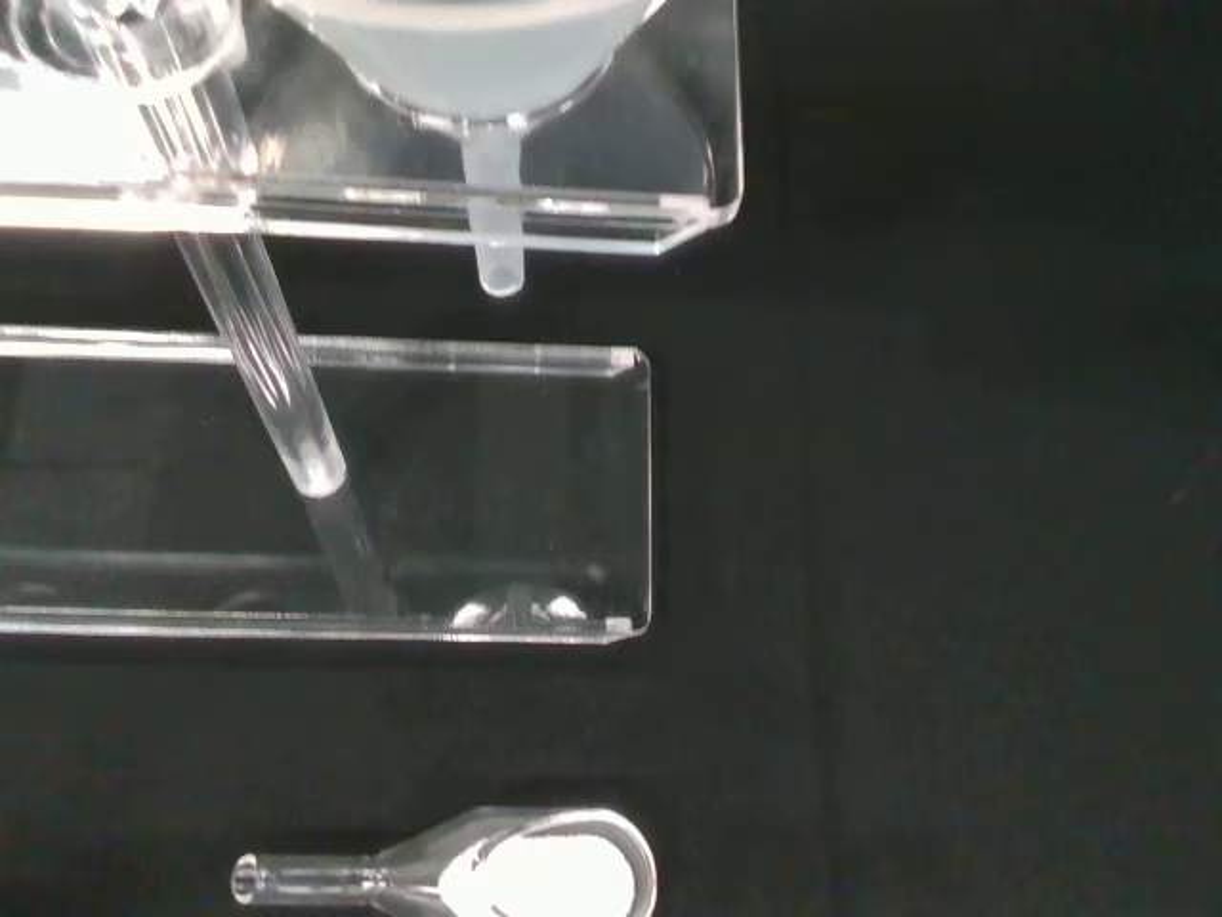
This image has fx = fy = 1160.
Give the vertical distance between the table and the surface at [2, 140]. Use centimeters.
17.9cm
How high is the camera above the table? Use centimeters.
32.7cm
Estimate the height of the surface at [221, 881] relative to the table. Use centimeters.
0.0cm
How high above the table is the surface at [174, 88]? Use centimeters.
18.1cm
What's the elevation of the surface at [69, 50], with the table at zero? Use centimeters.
18.3cm
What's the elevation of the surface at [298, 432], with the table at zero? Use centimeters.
4.2cm
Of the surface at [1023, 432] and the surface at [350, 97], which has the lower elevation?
the surface at [1023, 432]
